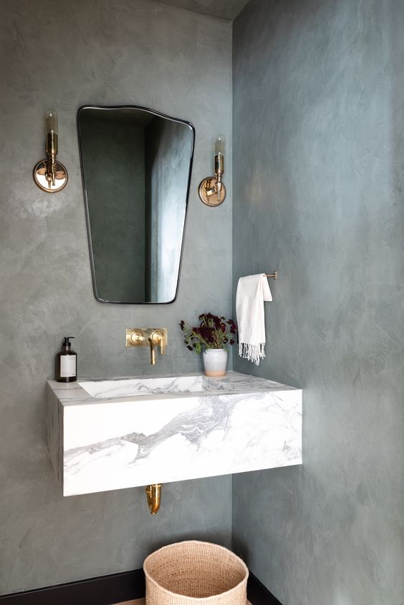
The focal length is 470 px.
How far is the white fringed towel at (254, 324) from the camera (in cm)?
195.7
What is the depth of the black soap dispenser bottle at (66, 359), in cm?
191.3
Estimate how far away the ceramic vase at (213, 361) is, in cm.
209.6
